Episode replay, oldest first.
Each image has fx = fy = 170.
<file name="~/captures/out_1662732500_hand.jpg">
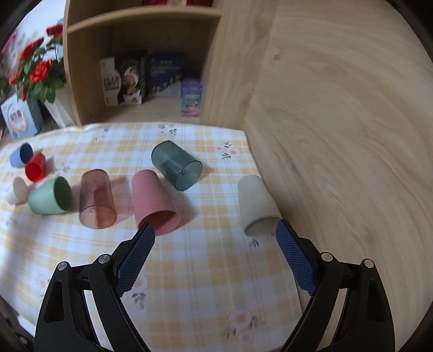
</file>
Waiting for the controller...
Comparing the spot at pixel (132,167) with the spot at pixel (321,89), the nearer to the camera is the spot at pixel (321,89).
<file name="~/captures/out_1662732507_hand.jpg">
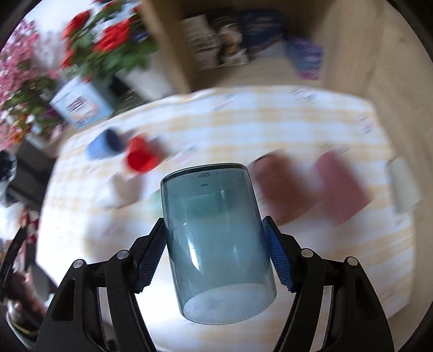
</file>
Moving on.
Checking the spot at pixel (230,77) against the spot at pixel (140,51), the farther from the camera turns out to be the spot at pixel (230,77).
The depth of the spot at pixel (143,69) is 270 millimeters.
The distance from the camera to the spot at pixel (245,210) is 101 millimeters.
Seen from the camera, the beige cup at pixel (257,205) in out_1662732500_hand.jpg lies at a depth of 265 millimeters.
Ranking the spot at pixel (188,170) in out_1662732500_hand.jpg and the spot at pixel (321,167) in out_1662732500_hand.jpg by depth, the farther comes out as the spot at pixel (188,170) in out_1662732500_hand.jpg.
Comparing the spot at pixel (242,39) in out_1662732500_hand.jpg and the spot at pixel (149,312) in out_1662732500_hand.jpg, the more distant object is the spot at pixel (242,39) in out_1662732500_hand.jpg.
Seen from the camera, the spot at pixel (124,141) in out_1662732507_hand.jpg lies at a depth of 401 millimeters.
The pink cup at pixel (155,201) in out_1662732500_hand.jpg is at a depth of 231 millimeters.
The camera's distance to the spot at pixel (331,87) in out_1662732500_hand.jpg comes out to 167 millimeters.
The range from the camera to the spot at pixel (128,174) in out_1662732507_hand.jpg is 347 millimeters.
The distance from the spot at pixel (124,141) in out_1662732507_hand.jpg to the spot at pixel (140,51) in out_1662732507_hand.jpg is 244 millimeters.
